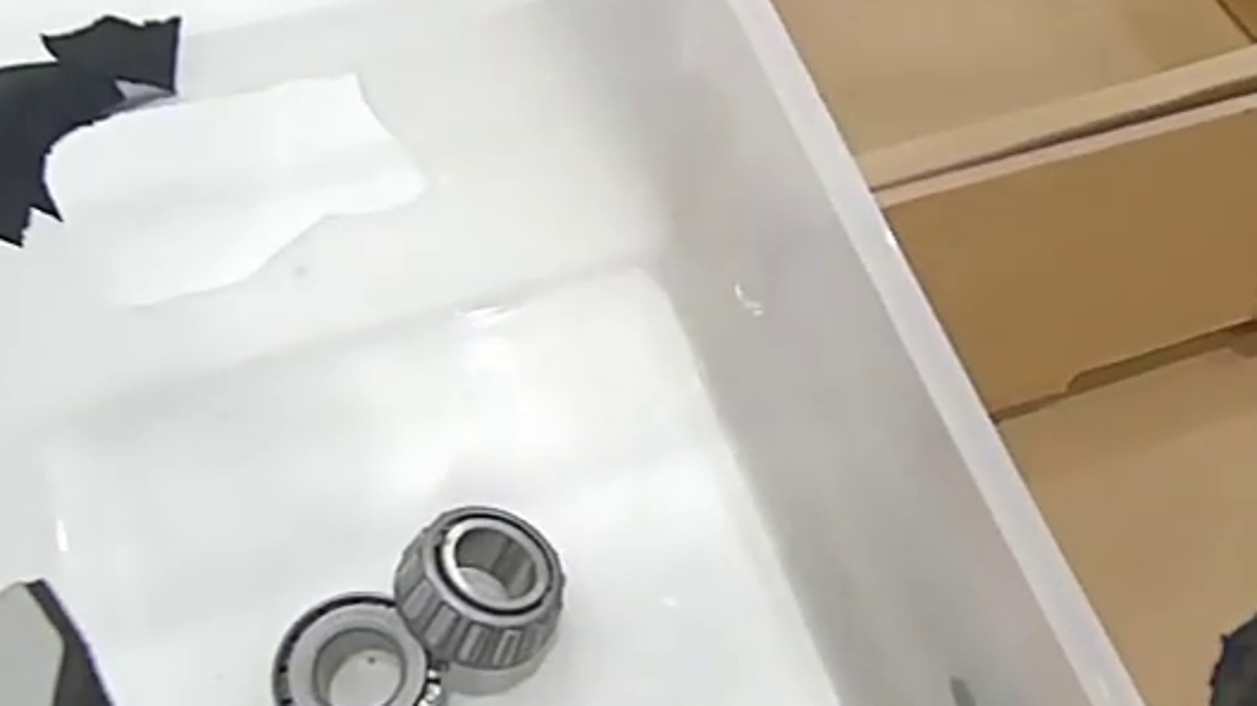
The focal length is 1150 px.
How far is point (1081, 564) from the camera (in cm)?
28.2
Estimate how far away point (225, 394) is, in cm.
28.9
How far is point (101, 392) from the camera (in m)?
0.283
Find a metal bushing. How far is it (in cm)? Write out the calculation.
Pixel: (480, 580)
Endpoints: (426, 526), (540, 654)
Size in pixels = √((540 − 426)² + (654 − 526)²) = 171 px
True size ≈ 3.8 cm
Depth = focal length × true size / size in pixels = 1150 × 3.8 / 171 = 25.6 cm
